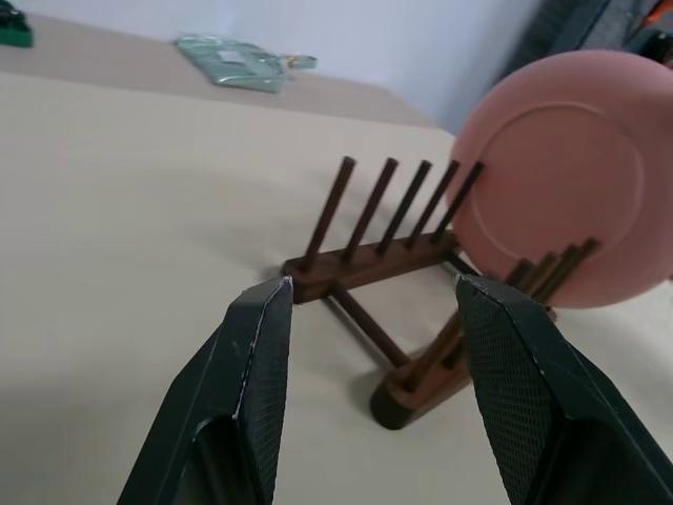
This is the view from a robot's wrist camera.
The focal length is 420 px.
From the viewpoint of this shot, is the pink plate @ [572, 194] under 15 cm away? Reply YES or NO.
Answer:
NO
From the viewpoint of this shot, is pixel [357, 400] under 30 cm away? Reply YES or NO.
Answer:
YES
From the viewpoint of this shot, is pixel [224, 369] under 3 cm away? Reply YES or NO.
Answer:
NO
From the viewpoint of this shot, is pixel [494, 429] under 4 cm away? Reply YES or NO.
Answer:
NO
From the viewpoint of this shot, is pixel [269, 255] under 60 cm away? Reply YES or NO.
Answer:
YES
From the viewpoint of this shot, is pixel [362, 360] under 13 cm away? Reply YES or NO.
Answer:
NO
